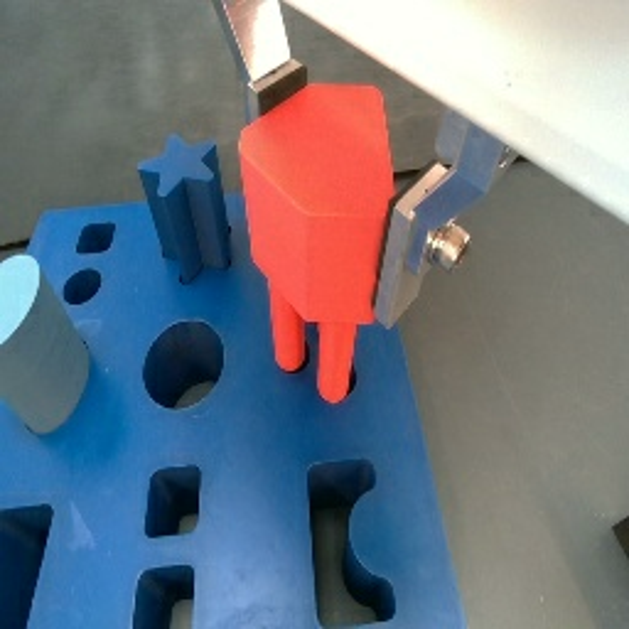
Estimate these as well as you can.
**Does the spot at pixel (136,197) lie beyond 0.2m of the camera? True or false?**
True.

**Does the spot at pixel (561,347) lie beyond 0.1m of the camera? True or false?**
True.

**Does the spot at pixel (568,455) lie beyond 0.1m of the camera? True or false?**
True.

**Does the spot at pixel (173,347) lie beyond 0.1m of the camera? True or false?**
True.

